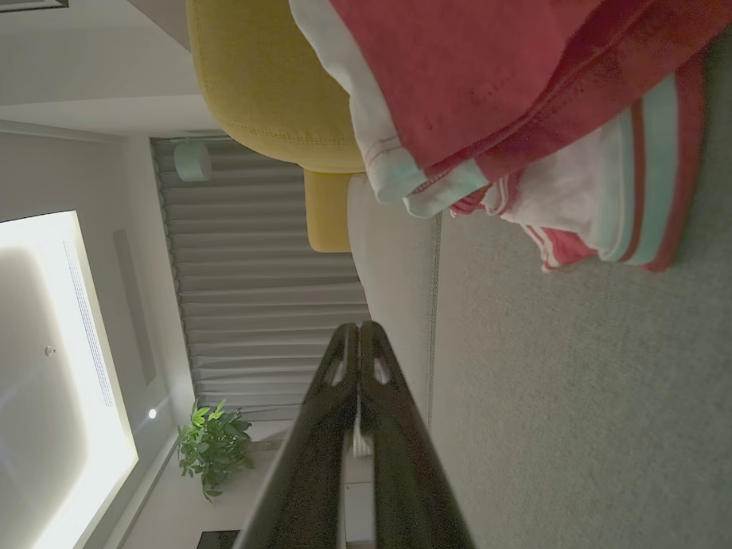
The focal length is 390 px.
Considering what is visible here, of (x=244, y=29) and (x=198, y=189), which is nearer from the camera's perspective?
(x=244, y=29)

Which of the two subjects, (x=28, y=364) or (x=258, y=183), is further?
(x=258, y=183)

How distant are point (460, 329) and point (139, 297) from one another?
413.1cm

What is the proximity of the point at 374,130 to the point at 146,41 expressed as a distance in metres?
2.004

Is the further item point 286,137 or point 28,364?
point 28,364

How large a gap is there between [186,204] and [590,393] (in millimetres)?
4093

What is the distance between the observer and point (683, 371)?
0.428ft

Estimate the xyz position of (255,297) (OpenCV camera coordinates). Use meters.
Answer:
(-1.143, 0.243, 3.996)

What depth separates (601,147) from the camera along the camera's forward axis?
13.5 centimetres

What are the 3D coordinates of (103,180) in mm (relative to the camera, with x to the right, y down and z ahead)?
(-2233, -804, 3306)

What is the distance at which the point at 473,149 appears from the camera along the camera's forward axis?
134mm

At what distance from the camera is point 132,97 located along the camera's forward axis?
67.92 inches

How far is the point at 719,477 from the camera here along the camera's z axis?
0.386 feet

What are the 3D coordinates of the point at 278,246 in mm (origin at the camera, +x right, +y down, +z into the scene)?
(-868, -278, 3905)

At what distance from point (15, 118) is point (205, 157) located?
1.273 m

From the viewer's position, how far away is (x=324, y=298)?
4.057 m

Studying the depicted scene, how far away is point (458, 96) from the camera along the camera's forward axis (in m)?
0.136

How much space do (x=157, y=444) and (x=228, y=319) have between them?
147.3cm

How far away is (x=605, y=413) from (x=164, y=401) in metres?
4.708

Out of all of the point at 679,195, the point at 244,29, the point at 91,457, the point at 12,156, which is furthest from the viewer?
the point at 91,457

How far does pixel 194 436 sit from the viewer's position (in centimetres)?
342.7

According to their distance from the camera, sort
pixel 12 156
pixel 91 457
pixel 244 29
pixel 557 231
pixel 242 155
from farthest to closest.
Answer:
pixel 242 155 > pixel 91 457 > pixel 12 156 > pixel 244 29 > pixel 557 231

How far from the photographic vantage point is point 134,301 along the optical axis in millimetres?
3669
